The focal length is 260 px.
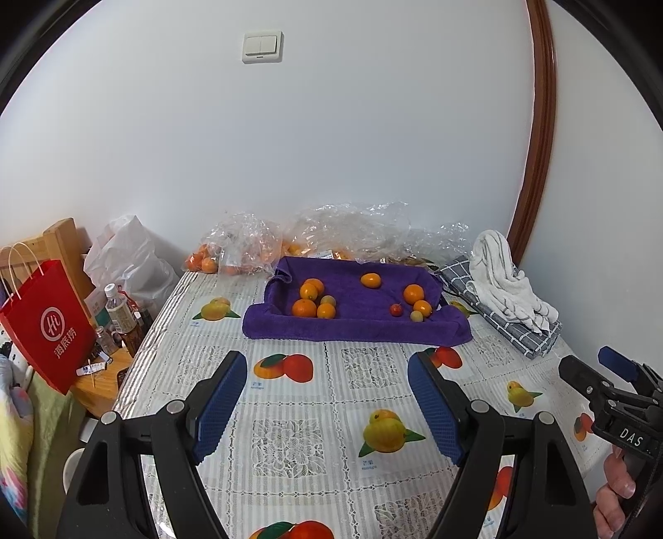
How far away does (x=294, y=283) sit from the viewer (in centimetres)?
51.7

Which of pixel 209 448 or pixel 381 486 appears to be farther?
pixel 381 486

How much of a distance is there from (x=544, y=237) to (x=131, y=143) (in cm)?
121.6

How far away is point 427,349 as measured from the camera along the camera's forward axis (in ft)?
1.292

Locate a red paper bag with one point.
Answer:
(46, 319)

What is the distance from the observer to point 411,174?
0.578 metres

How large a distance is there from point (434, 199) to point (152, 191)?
0.760 metres

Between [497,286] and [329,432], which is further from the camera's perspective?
[497,286]

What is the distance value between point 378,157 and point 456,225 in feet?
0.845

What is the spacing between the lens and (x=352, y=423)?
10.87 inches

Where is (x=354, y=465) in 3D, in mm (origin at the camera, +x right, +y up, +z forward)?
(28, -193, 227)

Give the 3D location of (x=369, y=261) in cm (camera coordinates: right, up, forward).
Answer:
(9.1, 5.9, 57.1)

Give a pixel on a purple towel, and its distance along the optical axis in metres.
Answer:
(356, 328), 0.389 metres

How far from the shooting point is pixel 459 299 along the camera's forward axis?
1.762 ft

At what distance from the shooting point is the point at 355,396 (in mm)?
311

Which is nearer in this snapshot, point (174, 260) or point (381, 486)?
point (381, 486)

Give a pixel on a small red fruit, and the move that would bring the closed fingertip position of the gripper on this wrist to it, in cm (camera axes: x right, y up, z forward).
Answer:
[396, 309], offset (12.3, -0.5, 32.2)

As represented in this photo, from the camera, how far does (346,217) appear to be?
59.4 cm

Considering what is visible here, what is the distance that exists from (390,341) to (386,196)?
0.380 meters

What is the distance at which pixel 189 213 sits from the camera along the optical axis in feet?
1.899
